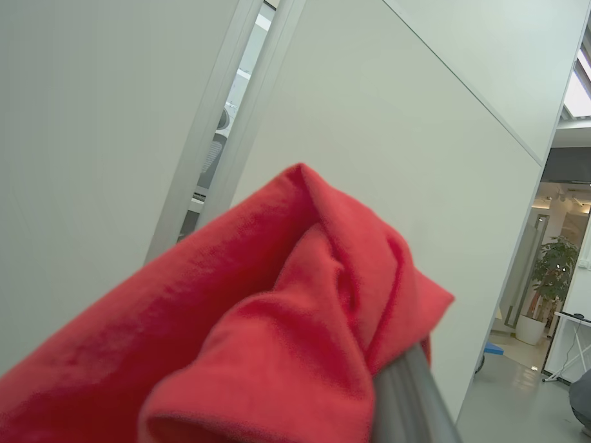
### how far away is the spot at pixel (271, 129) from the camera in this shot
52.7 cm

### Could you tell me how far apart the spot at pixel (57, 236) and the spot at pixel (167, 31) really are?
29.8 cm

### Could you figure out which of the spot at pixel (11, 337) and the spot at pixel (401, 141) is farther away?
the spot at pixel (401, 141)

